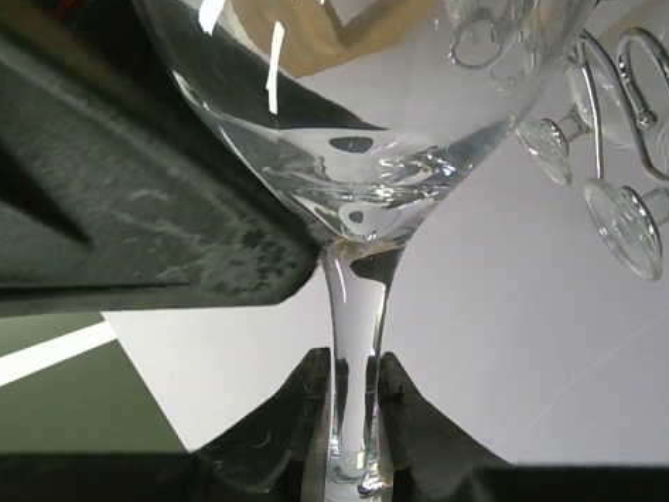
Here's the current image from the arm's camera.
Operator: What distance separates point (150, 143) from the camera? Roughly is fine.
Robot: 79 millimeters
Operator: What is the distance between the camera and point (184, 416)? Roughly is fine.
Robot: 798 millimeters
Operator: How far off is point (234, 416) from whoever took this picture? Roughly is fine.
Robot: 781 millimeters
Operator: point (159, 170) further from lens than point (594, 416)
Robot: no
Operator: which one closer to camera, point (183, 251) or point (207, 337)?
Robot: point (183, 251)
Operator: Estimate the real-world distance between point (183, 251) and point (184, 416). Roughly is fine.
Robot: 776 millimeters
